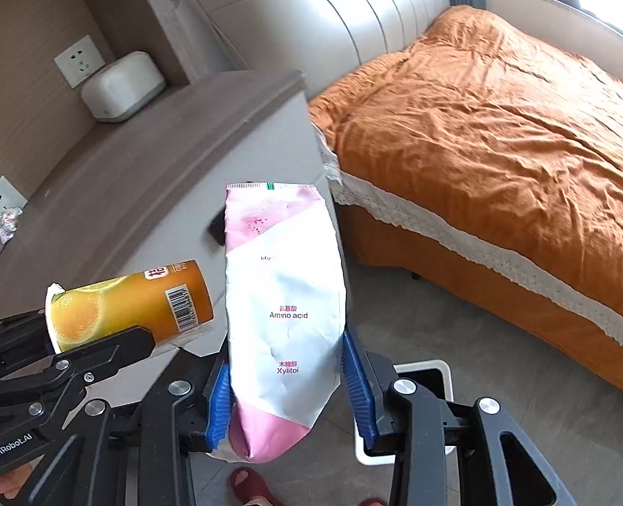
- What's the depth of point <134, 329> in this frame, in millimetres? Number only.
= 110
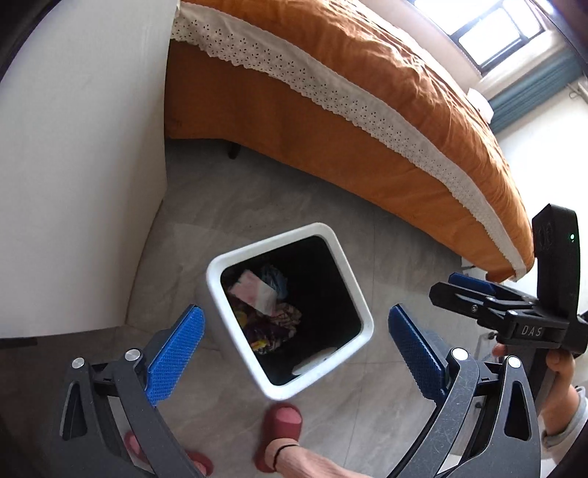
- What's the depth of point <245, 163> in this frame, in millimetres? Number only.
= 669
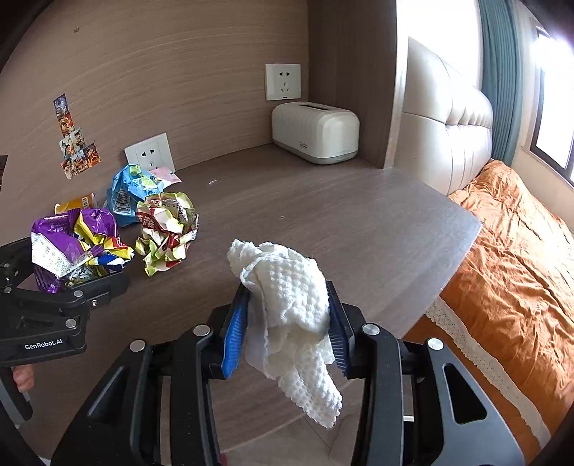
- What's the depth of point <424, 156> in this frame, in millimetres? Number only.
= 498
